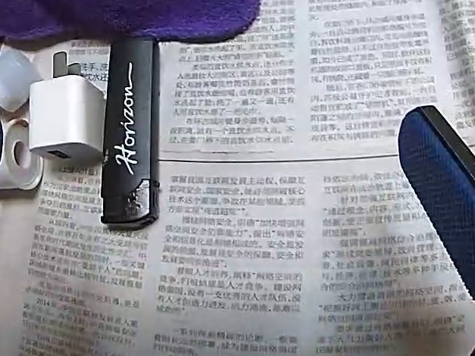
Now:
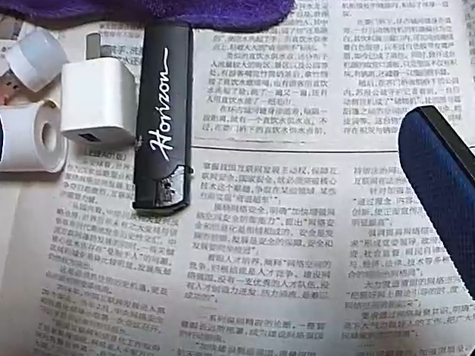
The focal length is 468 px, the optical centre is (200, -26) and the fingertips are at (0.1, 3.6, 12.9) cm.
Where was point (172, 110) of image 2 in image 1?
[136, 125]
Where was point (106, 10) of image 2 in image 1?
[75, 28]
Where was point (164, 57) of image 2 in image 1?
[128, 72]
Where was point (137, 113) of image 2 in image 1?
[104, 128]
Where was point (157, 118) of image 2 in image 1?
[122, 133]
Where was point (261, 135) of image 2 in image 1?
[227, 146]
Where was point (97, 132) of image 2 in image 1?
[64, 148]
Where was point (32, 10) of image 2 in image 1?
[6, 33]
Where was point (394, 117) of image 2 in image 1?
[365, 122]
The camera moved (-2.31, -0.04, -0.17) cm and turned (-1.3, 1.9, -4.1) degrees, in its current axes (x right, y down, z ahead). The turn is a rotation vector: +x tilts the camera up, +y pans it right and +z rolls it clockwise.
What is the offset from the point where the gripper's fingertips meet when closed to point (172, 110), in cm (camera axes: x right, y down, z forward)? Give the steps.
In image 1: (136, 125)
Lens distortion: small
Without the rotation = (136, 125) rotated by (1.3, -1.9, 4.1) degrees = (110, 109)
Disparity in x = 110 - 172 = -62 px
Pixels from centre = 110 - 200 = -90 px
Depth = (focal length · move right - pixels from centre · move ahead) / disparity = (468 · (-2.31) - (-90) · (-0.17)) / (-62) = (-1081.08 - 15.3) / (-62) = -1096.38 / (-62) = 17.7 cm
Right of the camera ≈ -1.1 cm
Down from the camera ≈ 5.3 cm
Offset = (right, down, depth) - fingertips = (-1.1, 5.3, 17.7) - (0.1, 3.6, 12.9) = (-1.2, 1.7, 4.8) cm
Would the fingertips close on that exact spot? no
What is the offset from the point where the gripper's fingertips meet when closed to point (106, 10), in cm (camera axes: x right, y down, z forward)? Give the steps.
In image 1: (75, 28)
Lens distortion: small
Without the rotation = (75, 28) rotated by (1.3, -1.9, 4.1) degrees = (55, 8)
Disparity in x = 55 - 106 = -51 px
Pixels from centre = 55 - 200 = -145 px
Depth = (focal length · move right - pixels from centre · move ahead) / disparity = (468 · (-2.31) - (-145) · (-0.17)) / (-51) = (-1081.08 - 24.65) / (-51) = -1105.73 / (-51) = 21.7 cm
Right of the camera = (x - centre x) · depth / focal length = (106 - 200) · 21.7 / 468 = -4.4 cm
Down from the camera = (y - centre y) · depth / focal length = (10 - (-26)) · 21.7 / 468 = 1.7 cm
Offset = (right, down, depth) - fingertips = (-4.4, 1.7, 21.7) - (0.1, 3.6, 12.9) = (-4.5, -1.9, 8.8) cm
Would the fingertips close on that exact spot? no
